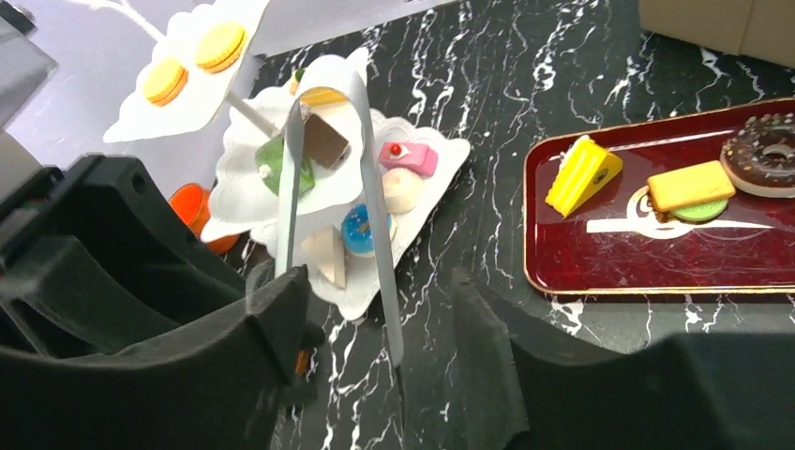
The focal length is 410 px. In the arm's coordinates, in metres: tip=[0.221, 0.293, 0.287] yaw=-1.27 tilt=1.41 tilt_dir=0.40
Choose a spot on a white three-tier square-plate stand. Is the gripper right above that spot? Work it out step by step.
White three-tier square-plate stand: at (239, 192)
Spot straight below the gripper: (540, 377)
Offset right in the image ≈ -0.250 m
Offset up in the image ≈ 0.192 m
Image right, in the arm's axes = (cos(yaw), sin(yaw)) = (cos(-1.27), sin(-1.27)) = (0.296, -0.955)
Image up, in the arm's axes = (-sin(yaw), cos(yaw)) = (0.955, 0.296)
Move = offset right · image right + offset up · image up = -0.250 · (0.296, -0.955) + 0.192 · (0.955, 0.296) = (0.109, 0.296) m
Goal = tip + move = (0.221, 0.293) + (0.109, 0.296) = (0.330, 0.589) m
Length of the move = √(0.109² + 0.296²) = 0.315 m
Lined up (within 0.02 m)? 0.315 ≥ 0.02, so no
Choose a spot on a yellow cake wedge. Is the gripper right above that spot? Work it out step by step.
Yellow cake wedge: at (581, 174)
Spot straight below the gripper: (540, 377)
Offset right in the image ≈ 0.076 m
Offset up in the image ≈ 0.169 m
Image right, in the arm's axes = (cos(yaw), sin(yaw)) = (cos(-1.27), sin(-1.27)) = (0.296, -0.955)
Image up, in the arm's axes = (-sin(yaw), cos(yaw)) = (0.955, 0.296)
Move = offset right · image right + offset up · image up = 0.076 · (0.296, -0.955) + 0.169 · (0.955, 0.296) = (0.184, -0.023) m
Goal = tip + move = (0.221, 0.293) + (0.184, -0.023) = (0.405, 0.270) m
Length of the move = √(0.184² + (-0.023)²) = 0.185 m
Lined up (within 0.02 m)? 0.185 ≥ 0.02, so no
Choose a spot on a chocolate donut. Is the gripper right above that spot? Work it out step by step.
Chocolate donut: at (761, 159)
Spot straight below the gripper: (540, 377)
Offset right in the image ≈ 0.201 m
Offset up in the image ≈ 0.140 m
Image right, in the arm's axes = (cos(yaw), sin(yaw)) = (cos(-1.27), sin(-1.27)) = (0.296, -0.955)
Image up, in the arm's axes = (-sin(yaw), cos(yaw)) = (0.955, 0.296)
Move = offset right · image right + offset up · image up = 0.201 · (0.296, -0.955) + 0.140 · (0.955, 0.296) = (0.193, -0.151) m
Goal = tip + move = (0.221, 0.293) + (0.193, -0.151) = (0.414, 0.142) m
Length of the move = √(0.193² + (-0.151)²) = 0.245 m
Lined up (within 0.02 m)? 0.245 ≥ 0.02, so no
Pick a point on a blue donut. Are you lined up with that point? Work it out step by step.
Blue donut: at (359, 230)
Spot straight below the gripper: (540, 377)
Offset right in the image ≈ -0.170 m
Offset up in the image ≈ 0.176 m
Image right, in the arm's axes = (cos(yaw), sin(yaw)) = (cos(-1.27), sin(-1.27)) = (0.296, -0.955)
Image up, in the arm's axes = (-sin(yaw), cos(yaw)) = (0.955, 0.296)
Move = offset right · image right + offset up · image up = -0.170 · (0.296, -0.955) + 0.176 · (0.955, 0.296) = (0.118, 0.214) m
Goal = tip + move = (0.221, 0.293) + (0.118, 0.214) = (0.339, 0.507) m
Length of the move = √(0.118² + 0.214²) = 0.244 m
Lined up (within 0.02 m)? 0.244 ≥ 0.02, so no
